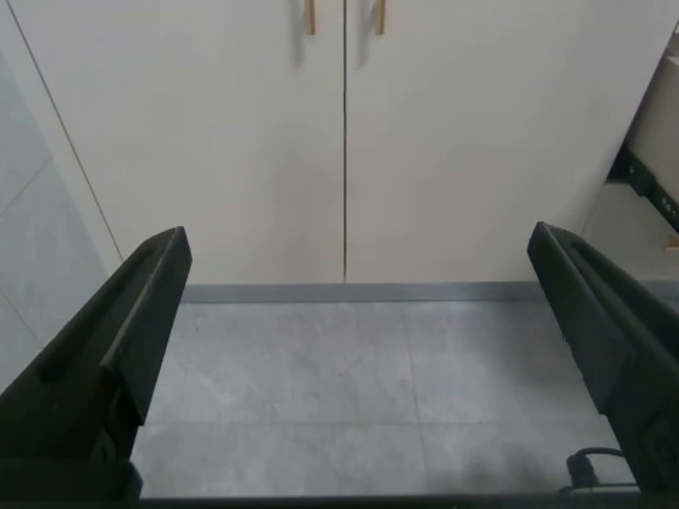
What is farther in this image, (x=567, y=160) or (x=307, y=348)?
(x=307, y=348)

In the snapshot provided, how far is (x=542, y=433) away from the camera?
0.752m

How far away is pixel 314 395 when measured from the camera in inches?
31.49

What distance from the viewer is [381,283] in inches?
36.28

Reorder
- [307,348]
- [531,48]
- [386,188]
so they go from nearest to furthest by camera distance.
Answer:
[531,48] < [386,188] < [307,348]

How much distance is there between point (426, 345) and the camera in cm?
88.7

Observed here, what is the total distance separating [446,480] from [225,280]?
0.505m

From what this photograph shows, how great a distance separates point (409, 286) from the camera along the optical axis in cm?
93.4

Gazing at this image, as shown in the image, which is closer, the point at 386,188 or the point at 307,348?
the point at 386,188

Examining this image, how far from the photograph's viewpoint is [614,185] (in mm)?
723

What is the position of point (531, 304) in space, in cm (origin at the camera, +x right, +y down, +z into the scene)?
(40.0, 10.6, 96.3)

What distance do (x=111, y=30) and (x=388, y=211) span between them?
0.457m

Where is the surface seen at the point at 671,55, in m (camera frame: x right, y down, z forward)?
(0.429, -0.258, 0.598)

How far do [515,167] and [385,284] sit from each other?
34.5 centimetres

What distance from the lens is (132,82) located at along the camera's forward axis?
0.586 metres

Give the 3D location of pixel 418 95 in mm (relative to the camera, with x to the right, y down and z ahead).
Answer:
(103, -211, 611)

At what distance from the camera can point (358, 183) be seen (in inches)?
27.84

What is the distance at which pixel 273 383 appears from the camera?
0.815m

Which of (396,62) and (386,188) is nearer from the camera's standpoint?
(396,62)

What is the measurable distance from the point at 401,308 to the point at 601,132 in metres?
0.488

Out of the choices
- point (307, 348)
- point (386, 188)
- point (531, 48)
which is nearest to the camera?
point (531, 48)

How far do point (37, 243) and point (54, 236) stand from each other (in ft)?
0.130

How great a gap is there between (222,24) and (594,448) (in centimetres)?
81.4
